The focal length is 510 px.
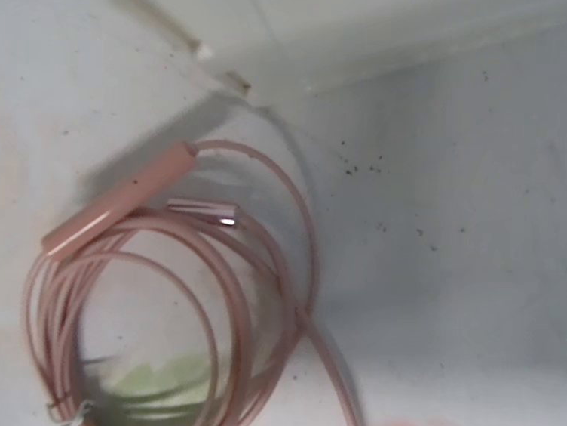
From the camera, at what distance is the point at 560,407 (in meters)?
0.120

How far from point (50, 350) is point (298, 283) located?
0.066 meters

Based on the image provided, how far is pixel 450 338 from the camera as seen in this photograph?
0.121m

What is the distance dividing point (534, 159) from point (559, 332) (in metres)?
0.039

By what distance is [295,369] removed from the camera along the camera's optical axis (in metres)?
0.125

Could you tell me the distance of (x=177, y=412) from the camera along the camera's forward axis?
0.129 metres

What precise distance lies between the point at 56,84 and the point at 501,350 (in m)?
0.123

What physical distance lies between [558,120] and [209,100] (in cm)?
8.1

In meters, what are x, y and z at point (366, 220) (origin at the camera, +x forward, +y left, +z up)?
(0.121, -0.020, -0.002)

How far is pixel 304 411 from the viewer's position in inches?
4.96

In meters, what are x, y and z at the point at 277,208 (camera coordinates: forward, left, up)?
(0.122, 0.001, 0.001)

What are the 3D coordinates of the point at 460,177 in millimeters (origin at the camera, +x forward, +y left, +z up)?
(118, -42, 8)

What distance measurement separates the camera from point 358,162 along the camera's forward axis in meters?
0.120

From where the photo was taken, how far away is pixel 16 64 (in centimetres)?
12.5

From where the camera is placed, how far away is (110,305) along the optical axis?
0.421ft

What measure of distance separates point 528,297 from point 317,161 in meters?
0.058

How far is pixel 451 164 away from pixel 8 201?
0.108 meters

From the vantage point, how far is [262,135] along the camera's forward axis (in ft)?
0.397
